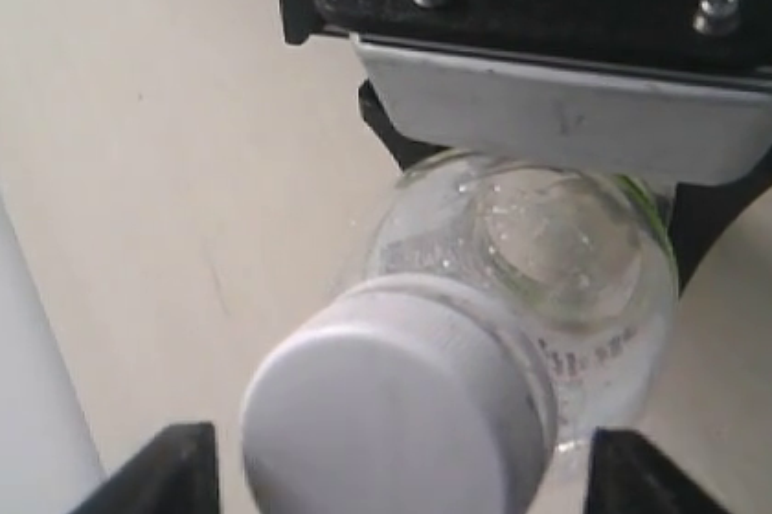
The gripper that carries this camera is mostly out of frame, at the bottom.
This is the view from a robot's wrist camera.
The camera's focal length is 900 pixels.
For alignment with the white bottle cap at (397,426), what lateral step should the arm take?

0.2 cm left

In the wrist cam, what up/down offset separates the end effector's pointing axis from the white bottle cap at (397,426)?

1.1 cm up

